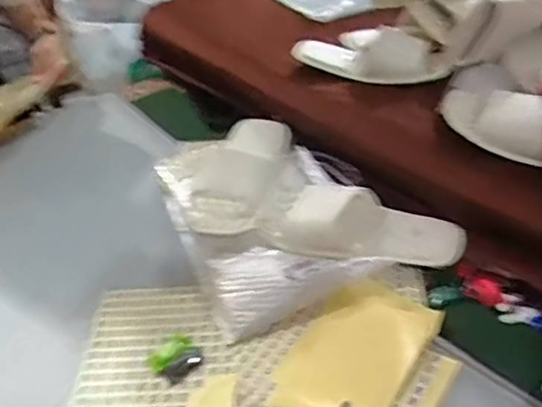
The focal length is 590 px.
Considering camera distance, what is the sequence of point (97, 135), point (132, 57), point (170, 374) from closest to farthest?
point (170, 374) → point (97, 135) → point (132, 57)

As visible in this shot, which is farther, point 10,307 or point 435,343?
point 10,307

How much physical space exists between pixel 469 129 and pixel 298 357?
320mm

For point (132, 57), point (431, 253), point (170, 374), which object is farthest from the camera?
point (132, 57)

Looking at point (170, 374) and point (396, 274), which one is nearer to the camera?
point (170, 374)

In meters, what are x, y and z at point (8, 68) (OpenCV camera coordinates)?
(-0.510, -0.263, 1.159)

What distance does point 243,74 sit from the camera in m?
0.932

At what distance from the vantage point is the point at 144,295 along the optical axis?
0.680 meters

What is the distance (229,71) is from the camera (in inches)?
37.71

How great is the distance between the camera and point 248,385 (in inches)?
22.50

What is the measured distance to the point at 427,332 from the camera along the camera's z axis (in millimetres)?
603

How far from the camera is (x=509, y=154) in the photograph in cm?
65.8

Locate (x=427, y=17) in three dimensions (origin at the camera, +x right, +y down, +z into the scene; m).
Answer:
(0.232, -0.275, 0.863)

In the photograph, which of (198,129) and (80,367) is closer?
(80,367)

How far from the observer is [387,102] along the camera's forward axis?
2.633ft

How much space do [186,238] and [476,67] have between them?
45.6cm

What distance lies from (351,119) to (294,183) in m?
0.133

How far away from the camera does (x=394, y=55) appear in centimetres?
82.2

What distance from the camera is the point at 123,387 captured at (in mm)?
586

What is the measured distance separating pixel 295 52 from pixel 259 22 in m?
0.244

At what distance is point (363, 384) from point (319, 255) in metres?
0.177

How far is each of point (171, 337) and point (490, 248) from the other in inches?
14.12

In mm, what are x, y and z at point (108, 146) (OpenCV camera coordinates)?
(-265, -93, 966)
